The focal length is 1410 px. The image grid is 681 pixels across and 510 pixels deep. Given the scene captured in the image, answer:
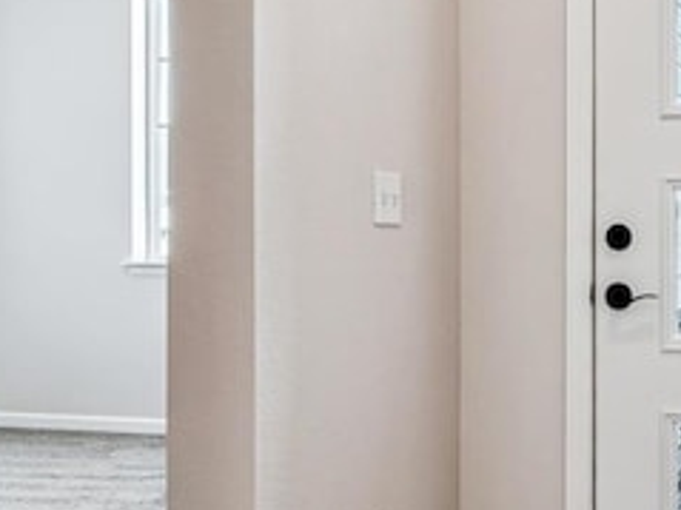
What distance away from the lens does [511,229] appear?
10.5 feet

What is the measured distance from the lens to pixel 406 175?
116 inches

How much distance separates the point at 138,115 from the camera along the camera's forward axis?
7165 mm

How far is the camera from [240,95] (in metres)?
2.30

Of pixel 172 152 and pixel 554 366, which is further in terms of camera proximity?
pixel 554 366

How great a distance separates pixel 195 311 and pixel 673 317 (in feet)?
4.06

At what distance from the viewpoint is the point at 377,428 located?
281 cm

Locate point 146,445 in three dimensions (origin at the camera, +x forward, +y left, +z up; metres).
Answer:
(6.70, 0.88, -0.88)

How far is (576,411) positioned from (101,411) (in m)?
4.46

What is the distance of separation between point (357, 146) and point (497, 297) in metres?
0.68

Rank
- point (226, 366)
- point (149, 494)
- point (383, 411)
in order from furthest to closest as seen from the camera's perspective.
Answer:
point (149, 494) → point (383, 411) → point (226, 366)

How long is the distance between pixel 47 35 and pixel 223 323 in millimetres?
5277

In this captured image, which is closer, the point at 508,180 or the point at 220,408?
the point at 220,408

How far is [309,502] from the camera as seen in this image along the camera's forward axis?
250cm

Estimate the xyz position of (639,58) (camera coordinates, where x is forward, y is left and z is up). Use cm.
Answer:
(310, -67, 44)

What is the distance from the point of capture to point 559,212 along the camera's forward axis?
10.4ft

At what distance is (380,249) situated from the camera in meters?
2.82

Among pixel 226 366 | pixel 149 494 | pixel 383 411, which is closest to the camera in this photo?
pixel 226 366

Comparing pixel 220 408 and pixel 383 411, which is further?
pixel 383 411

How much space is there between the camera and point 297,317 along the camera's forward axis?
2450 mm

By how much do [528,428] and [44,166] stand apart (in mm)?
4608

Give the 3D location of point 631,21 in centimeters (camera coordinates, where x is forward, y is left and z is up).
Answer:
(310, -65, 52)

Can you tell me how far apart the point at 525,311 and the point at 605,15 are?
696 millimetres
